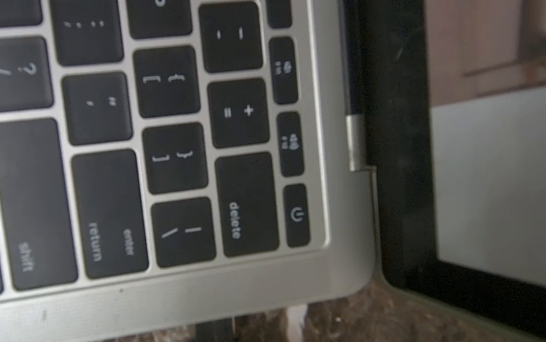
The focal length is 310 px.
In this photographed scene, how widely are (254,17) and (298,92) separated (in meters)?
0.022

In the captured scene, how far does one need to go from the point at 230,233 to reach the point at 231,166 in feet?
0.057

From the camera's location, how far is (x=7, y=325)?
0.068 metres

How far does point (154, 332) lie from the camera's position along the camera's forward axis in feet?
0.290

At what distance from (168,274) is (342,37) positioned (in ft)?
0.255

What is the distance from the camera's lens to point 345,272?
9.7 cm

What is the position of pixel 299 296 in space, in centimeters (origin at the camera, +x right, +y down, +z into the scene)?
(0.7, 3.4, 9.3)

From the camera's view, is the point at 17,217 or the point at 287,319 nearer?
the point at 17,217

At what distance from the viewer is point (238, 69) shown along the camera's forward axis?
8.5cm

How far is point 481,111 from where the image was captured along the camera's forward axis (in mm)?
74

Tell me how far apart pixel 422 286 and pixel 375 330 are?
3.3 centimetres

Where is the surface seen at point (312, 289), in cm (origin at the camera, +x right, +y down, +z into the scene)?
(1.1, 3.2, 9.4)

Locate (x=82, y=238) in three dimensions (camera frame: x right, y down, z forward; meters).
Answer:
(-0.050, 0.016, 0.074)

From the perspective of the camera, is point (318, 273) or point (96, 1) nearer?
point (96, 1)

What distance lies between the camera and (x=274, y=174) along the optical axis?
89 mm

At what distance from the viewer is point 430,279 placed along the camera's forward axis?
8.6cm

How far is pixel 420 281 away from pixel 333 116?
0.046 meters

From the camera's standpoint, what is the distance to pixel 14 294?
0.225 feet

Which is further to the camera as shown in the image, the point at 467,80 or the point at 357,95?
the point at 357,95

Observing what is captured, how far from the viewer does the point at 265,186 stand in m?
0.089

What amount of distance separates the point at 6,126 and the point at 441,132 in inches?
4.08
